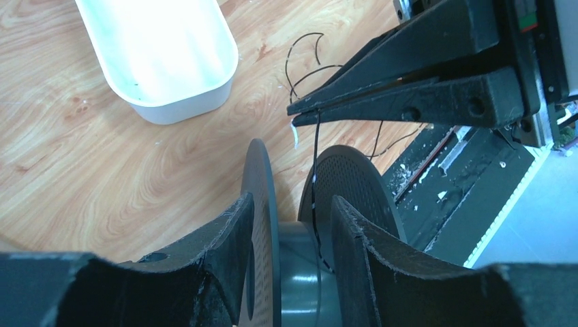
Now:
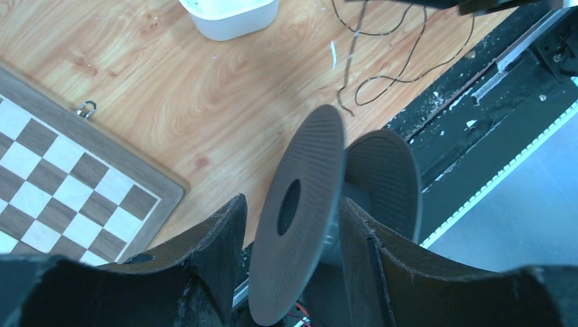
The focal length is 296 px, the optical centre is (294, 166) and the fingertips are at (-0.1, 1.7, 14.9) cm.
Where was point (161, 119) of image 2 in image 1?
[88, 221]
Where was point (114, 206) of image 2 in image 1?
out of view
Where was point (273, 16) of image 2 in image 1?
[226, 97]
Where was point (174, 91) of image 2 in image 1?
[105, 185]
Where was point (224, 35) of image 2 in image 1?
[169, 118]
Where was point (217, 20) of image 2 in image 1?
[160, 106]
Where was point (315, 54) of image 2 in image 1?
[275, 133]
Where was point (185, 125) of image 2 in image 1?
[121, 225]
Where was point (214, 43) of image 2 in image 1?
[157, 127]
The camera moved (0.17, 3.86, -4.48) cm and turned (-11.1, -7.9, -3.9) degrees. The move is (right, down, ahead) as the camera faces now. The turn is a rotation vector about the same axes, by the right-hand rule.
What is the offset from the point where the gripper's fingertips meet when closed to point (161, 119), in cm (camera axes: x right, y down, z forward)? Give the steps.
Same point in image 1: (88, 221)
Lens distortion: small
Without the rotation = (88, 221) rotated by (11.1, 7.9, 3.9) degrees = (145, 149)
Parallax in y = 149 − 119 = 30 px
Pixels from centre = 149 − 166 = -17 px
Depth = (focal length × move down − pixels from centre × move ahead) / parallax = (296 × 3.86 − (-17) × (-4.48)) / 30 = (1142.56 − 76.16) / 30 = 1066.4 / 30 = 35.5 cm
Right of the camera = (x − centre x) × depth / focal length = (161 − 294) × 35.5 / 296 = -16.0 cm
Down from the camera = (y − centre y) × depth / focal length = (119 − 166) × 35.5 / 296 = -5.6 cm
Offset = (right, down, depth) − fingertips = (-16.0, -5.6, 35.5) − (-0.1, 1.7, 14.9) = (-15.9, -7.3, 20.6) cm
Between the fingers? no
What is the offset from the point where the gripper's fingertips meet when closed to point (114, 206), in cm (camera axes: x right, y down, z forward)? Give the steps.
Same point in image 1: out of view, so can't triangulate
Depth by eye ≈ 32.3 cm
Right of the camera ≈ -19.9 cm
Down from the camera ≈ 4.5 cm
Offset = (right, down, depth) − fingertips = (-19.9, 4.5, 32.3) − (-0.1, 1.7, 14.9) = (-19.8, 2.8, 17.4) cm
Between the fingers? no
